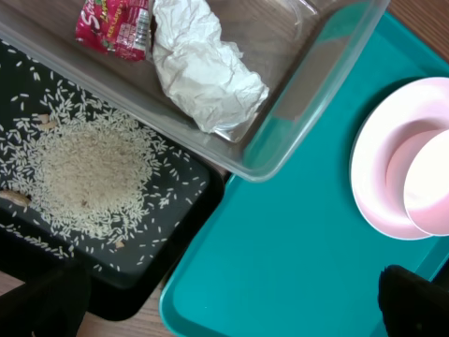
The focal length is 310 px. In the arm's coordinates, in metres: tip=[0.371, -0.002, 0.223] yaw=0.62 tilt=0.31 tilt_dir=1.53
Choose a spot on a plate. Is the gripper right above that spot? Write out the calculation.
Plate: pixel (435, 103)
Going straight down, the gripper lands at: (193, 155)
Gap right in the image ≈ 0.270 m
Gap up in the image ≈ 0.055 m
Image right, in the arm's axes = (cos(yaw), sin(yaw)) = (cos(0.62), sin(0.62)) = (0.814, 0.581)
Image up, in the arm's axes = (-sin(yaw), cos(yaw)) = (-0.581, 0.814)
Move = gap right × image right + gap up × image up = 0.270 × (0.814, 0.581) + 0.055 × (-0.581, 0.814) = (0.188, 0.202) m
Goal = tip + move = (0.371, -0.002) + (0.188, 0.202) = (0.559, 0.200) m
Distance to move = √(0.188² + 0.202²) = 0.276 m
Lined up (within 0.02 m)? 0.276 ≥ 0.02, so no
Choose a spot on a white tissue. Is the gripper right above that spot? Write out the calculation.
White tissue: pixel (210, 85)
Going straight down, the gripper lands at: (193, 155)
Gap right in the image ≈ 0.014 m
Gap up in the image ≈ 0.068 m
Image right, in the arm's axes = (cos(yaw), sin(yaw)) = (cos(0.62), sin(0.62)) = (0.814, 0.581)
Image up, in the arm's axes = (-sin(yaw), cos(yaw)) = (-0.581, 0.814)
Move = gap right × image right + gap up × image up = 0.014 × (0.814, 0.581) + 0.068 × (-0.581, 0.814) = (-0.028, 0.063) m
Goal = tip + move = (0.371, -0.002) + (-0.028, 0.063) = (0.343, 0.061) m
Distance to move = √((-0.028)² + 0.063²) = 0.069 m
Lined up (within 0.02 m)? 0.069 ≥ 0.02, so no
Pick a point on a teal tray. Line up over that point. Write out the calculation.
Teal tray: pixel (287, 256)
Going straight down, the gripper lands at: (193, 155)
Gap right in the image ≈ 0.110 m
Gap up in the image ≈ -0.125 m
Image right, in the arm's axes = (cos(yaw), sin(yaw)) = (cos(0.62), sin(0.62)) = (0.814, 0.581)
Image up, in the arm's axes = (-sin(yaw), cos(yaw)) = (-0.581, 0.814)
Move = gap right × image right + gap up × image up = 0.110 × (0.814, 0.581) + (-0.125) × (-0.581, 0.814) = (0.162, -0.038) m
Goal = tip + move = (0.371, -0.002) + (0.162, -0.038) = (0.533, -0.040) m
Distance to move = √(0.162² + (-0.038)²) = 0.166 m
Lined up before the move (within 0.02 m)? 0.166 ≥ 0.02, so no
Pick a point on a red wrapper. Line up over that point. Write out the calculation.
Red wrapper: pixel (113, 23)
Going straight down, the gripper lands at: (193, 155)
Gap right in the image ≈ -0.066 m
Gap up in the image ≈ 0.119 m
Image right, in the arm's axes = (cos(yaw), sin(yaw)) = (cos(0.62), sin(0.62)) = (0.814, 0.581)
Image up, in the arm's axes = (-sin(yaw), cos(yaw)) = (-0.581, 0.814)
Move = gap right × image right + gap up × image up = -0.066 × (0.814, 0.581) + 0.119 × (-0.581, 0.814) = (-0.123, 0.059) m
Goal = tip + move = (0.371, -0.002) + (-0.123, 0.059) = (0.248, 0.057) m
Distance to move = √((-0.123)² + 0.059²) = 0.136 m
Lined up before the move (within 0.02 m)? 0.136 ≥ 0.02, so no
